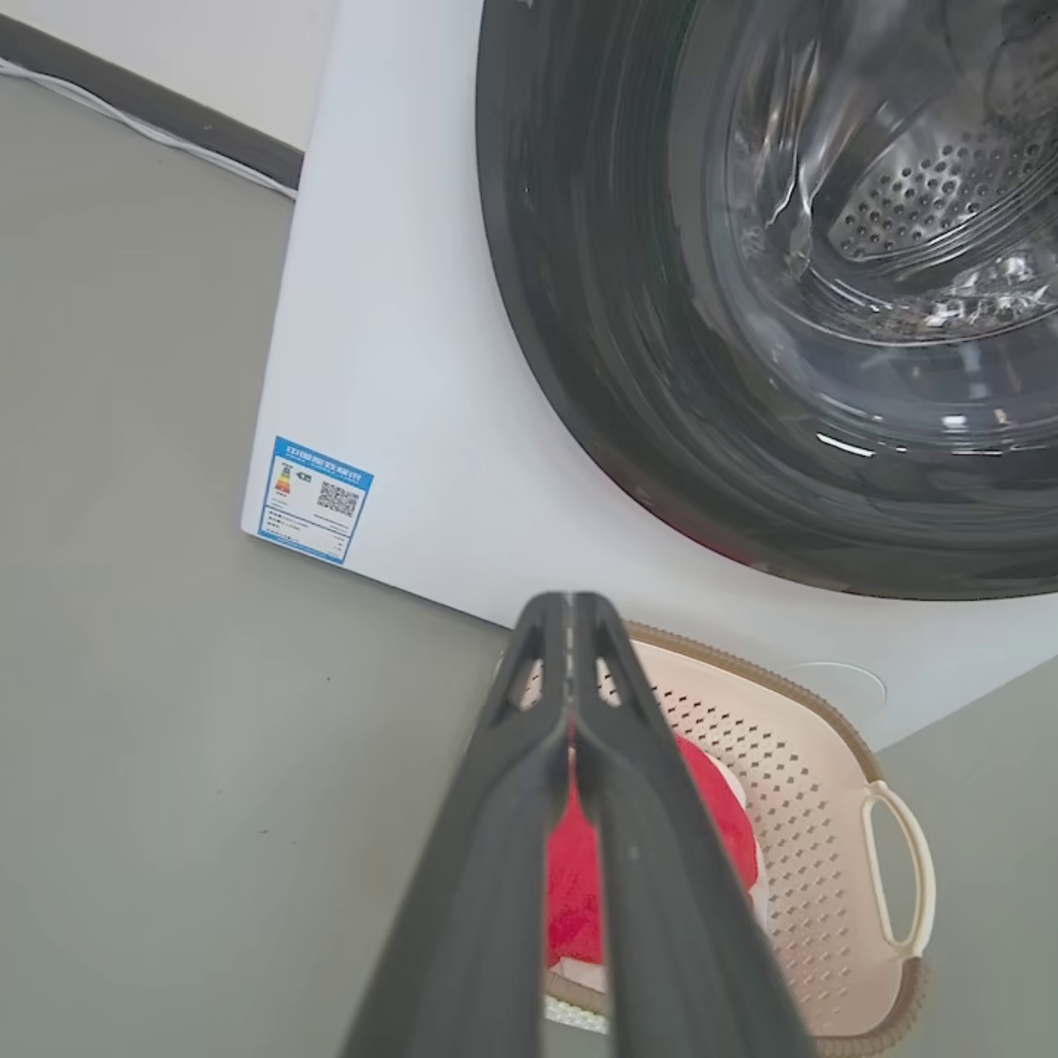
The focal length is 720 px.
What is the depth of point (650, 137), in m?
0.307
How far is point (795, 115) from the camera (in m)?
0.318
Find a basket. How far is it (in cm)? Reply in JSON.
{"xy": [767, 729], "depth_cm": 51.4}
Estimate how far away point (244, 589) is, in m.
0.539
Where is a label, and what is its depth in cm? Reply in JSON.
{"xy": [318, 487], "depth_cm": 49.9}
